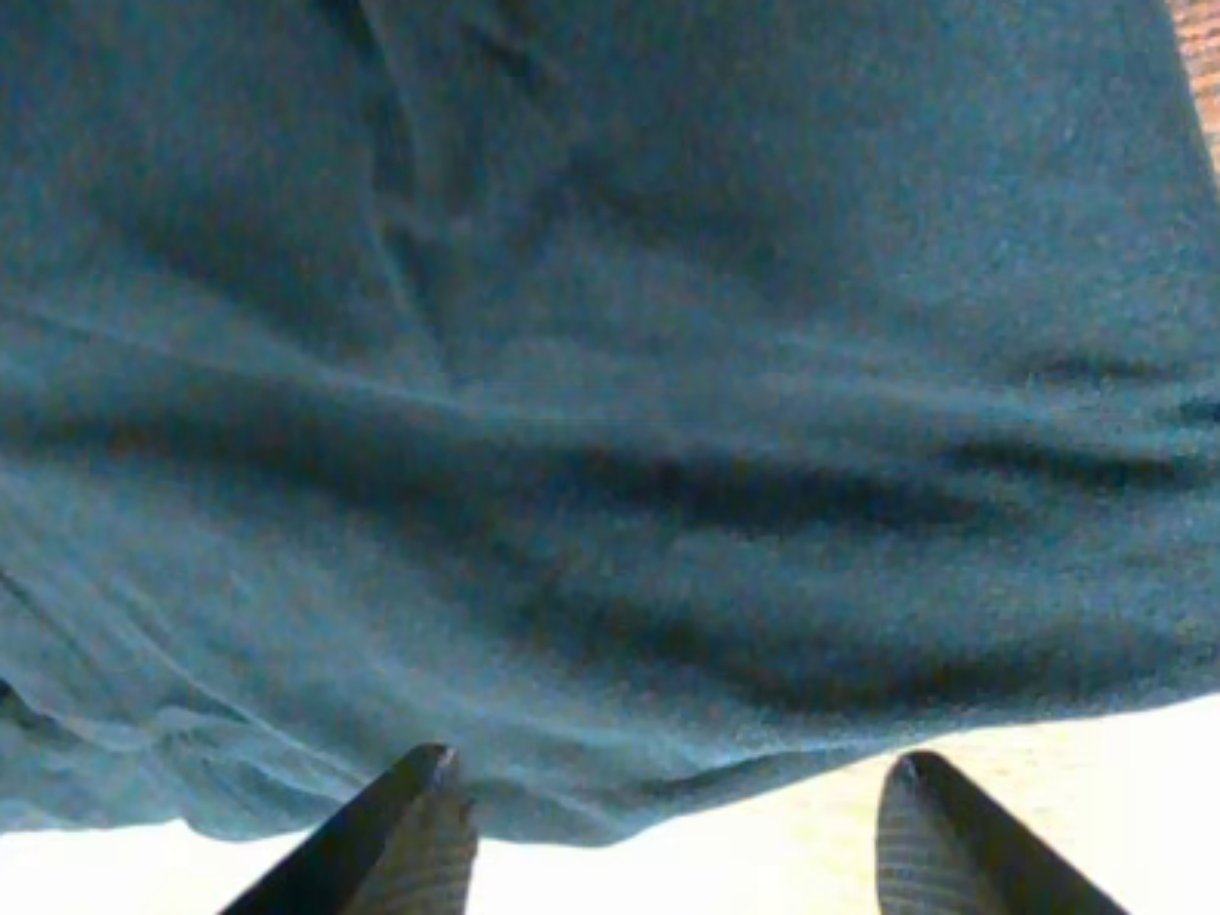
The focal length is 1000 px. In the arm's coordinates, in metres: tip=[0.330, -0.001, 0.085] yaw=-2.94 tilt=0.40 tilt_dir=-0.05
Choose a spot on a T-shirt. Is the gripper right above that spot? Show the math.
T-shirt: at (479, 315)
Going straight down, the gripper lands at: (850, 512)
Offset right in the picture: about -0.063 m
Offset up in the picture: about 0.028 m
Picture right, in the arm's axes = (cos(yaw), sin(yaw)) = (cos(-2.94), sin(-2.94)) = (-0.980, -0.200)
Picture up, in the arm's axes = (-sin(yaw), cos(yaw)) = (0.200, -0.980)
Move = offset right * picture right + offset up * picture up = -0.063 * (-0.980, -0.200) + 0.028 * (0.200, -0.980) = (0.067, -0.015) m
Target = tip + move = (0.330, -0.001) + (0.067, -0.015) = (0.397, -0.016) m
Length of the move = sqrt(0.067^2 + (-0.015)^2) = 0.069 m
Lined up (within 0.02 m)? 0.069 >= 0.02, so no
